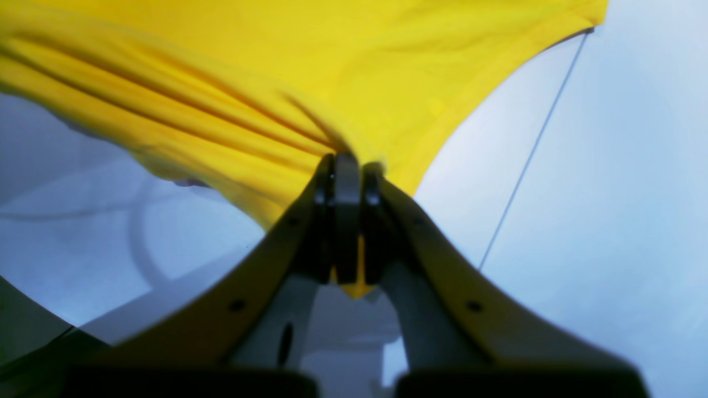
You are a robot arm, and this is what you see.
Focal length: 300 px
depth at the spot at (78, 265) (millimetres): 242
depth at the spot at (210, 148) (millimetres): 182
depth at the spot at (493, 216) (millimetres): 212
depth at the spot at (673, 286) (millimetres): 205
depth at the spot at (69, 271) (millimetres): 243
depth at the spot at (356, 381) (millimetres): 228
